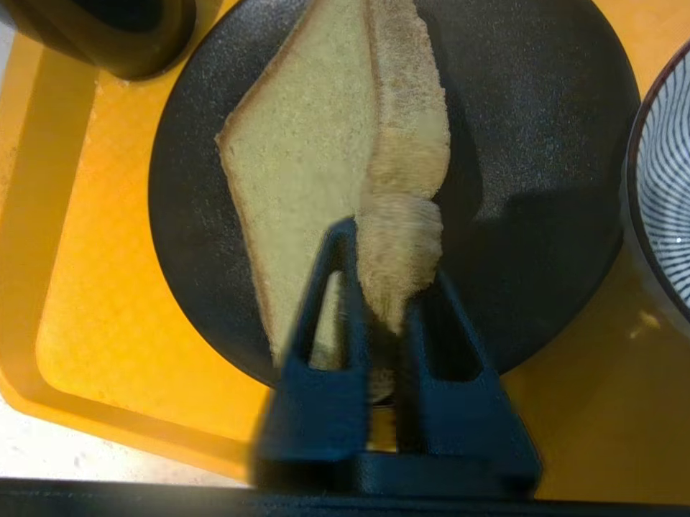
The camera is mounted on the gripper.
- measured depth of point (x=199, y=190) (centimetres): 21.6
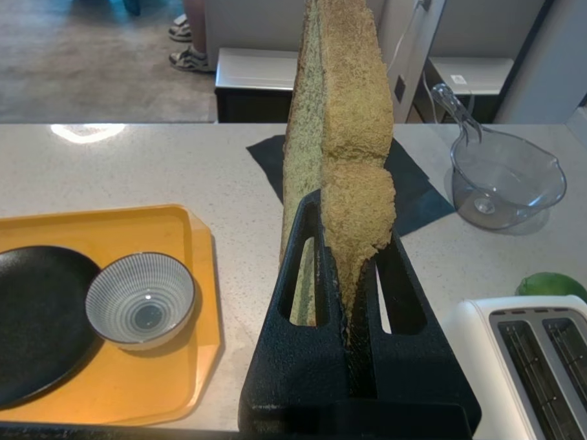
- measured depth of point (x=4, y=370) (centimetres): 44.5
